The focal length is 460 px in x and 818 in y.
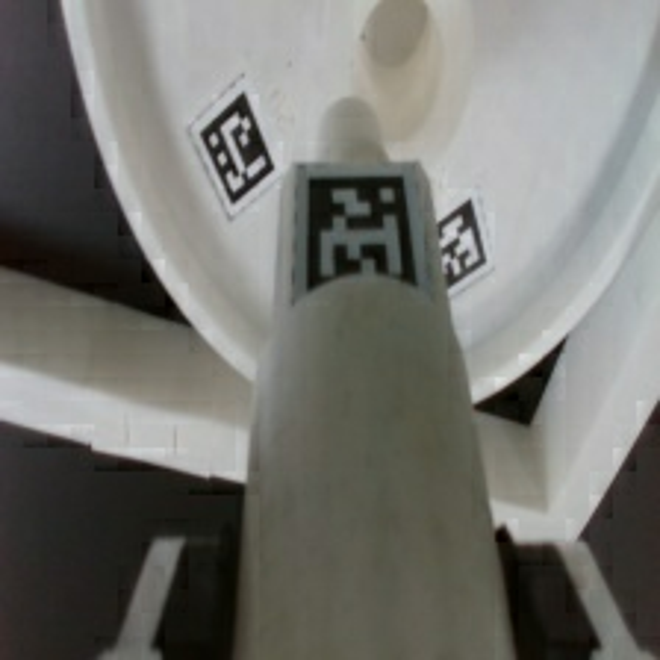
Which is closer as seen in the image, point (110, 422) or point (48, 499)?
point (110, 422)

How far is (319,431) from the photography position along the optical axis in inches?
2.86

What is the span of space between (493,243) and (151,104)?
5.23 inches

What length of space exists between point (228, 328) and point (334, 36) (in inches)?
3.12

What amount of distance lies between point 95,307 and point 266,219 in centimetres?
8.2

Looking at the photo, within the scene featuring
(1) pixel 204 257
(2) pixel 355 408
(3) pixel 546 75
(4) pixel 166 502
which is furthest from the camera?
(4) pixel 166 502

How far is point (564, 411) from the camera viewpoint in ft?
0.684

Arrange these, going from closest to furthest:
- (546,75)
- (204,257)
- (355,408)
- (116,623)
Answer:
(355,408)
(546,75)
(204,257)
(116,623)

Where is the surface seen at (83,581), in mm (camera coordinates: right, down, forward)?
(-158, 91, 295)

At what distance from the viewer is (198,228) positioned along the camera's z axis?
0.604 feet

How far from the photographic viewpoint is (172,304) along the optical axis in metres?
0.207

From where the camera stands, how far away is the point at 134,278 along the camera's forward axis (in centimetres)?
20.2

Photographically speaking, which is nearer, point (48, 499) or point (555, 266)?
point (555, 266)

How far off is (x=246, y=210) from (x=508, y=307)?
111mm

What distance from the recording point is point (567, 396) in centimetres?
20.7

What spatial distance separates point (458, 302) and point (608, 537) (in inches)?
5.75

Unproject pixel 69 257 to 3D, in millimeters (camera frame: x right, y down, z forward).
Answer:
(-113, -16, 198)

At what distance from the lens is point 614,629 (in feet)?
0.227

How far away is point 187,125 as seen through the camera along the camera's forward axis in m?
0.169

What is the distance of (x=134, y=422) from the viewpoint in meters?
0.195

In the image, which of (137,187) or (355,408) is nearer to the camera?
(355,408)

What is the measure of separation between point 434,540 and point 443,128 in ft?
0.392

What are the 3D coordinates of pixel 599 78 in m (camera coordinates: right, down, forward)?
(0.091, -0.048, 0.161)
